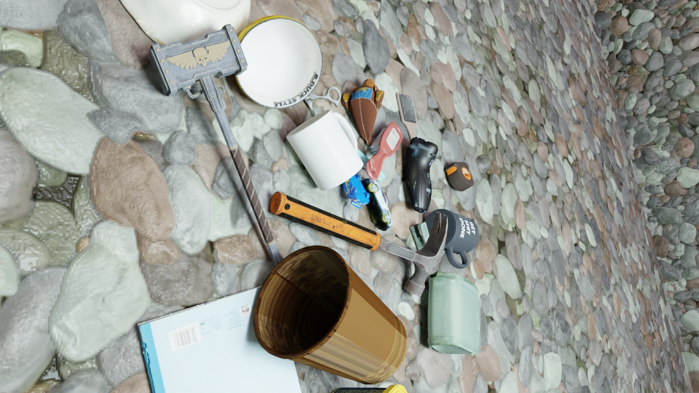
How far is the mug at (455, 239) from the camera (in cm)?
90.5
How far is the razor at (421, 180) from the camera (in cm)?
89.8
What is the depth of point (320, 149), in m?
0.687
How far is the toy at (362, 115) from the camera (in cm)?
85.0
